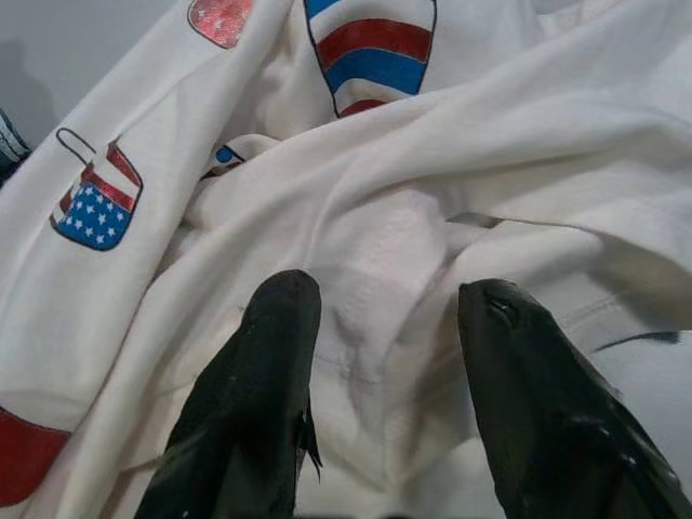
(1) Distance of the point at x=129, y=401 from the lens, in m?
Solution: about 0.114m
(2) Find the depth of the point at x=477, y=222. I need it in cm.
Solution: about 11.4cm
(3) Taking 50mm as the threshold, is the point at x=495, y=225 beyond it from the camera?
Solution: yes
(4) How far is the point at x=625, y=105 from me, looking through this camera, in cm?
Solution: about 10.5cm
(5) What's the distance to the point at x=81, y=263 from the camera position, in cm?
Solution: about 12.0cm
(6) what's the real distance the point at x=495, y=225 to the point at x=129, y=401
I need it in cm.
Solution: about 10.5cm
